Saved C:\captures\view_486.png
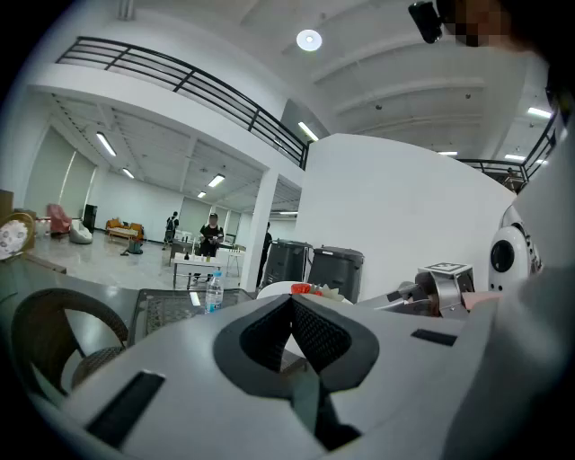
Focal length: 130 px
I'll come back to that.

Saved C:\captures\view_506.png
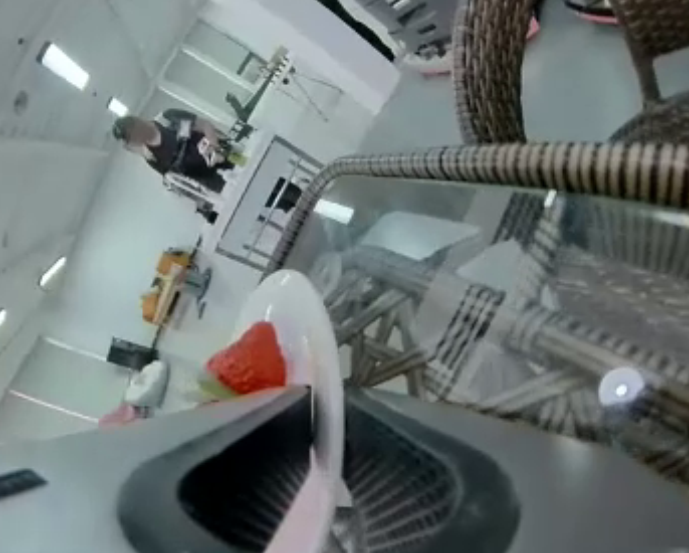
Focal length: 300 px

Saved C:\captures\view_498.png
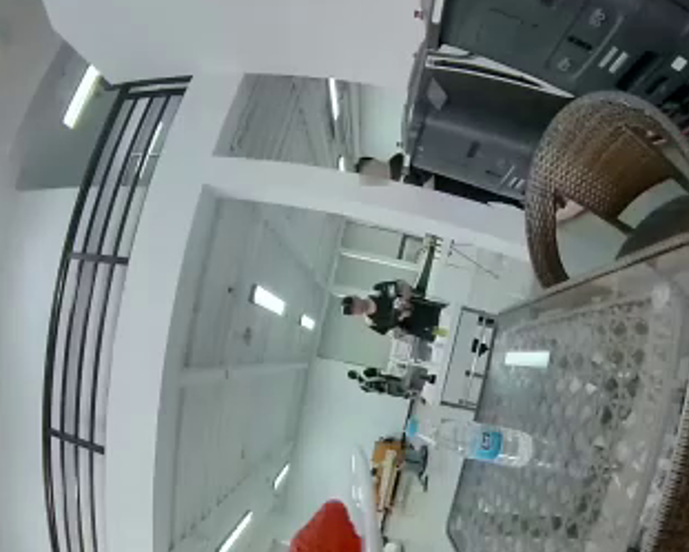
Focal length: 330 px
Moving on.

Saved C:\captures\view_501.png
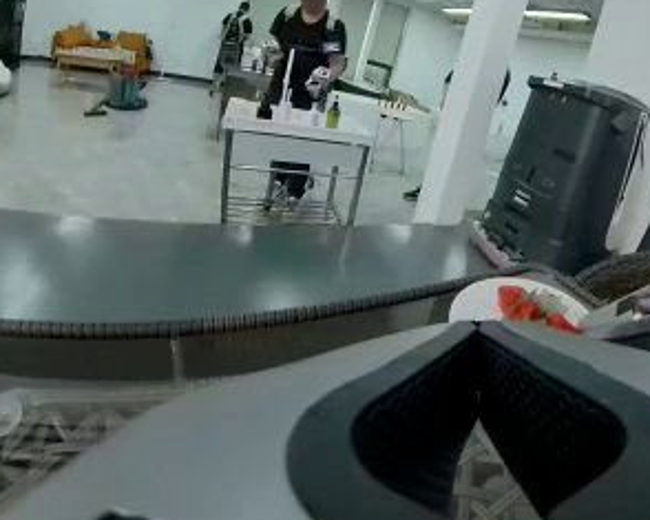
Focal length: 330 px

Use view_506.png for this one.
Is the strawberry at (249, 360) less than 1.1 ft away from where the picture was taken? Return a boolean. True
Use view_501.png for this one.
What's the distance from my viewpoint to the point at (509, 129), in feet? Approximately 14.3 ft
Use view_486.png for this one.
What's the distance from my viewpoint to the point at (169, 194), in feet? Approximately 14.2 ft
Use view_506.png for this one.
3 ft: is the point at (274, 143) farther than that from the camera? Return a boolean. True
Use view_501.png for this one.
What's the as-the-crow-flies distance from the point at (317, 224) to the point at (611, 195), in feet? Approximately 4.7 ft
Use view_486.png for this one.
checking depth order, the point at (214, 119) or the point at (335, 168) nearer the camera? The point at (214, 119)
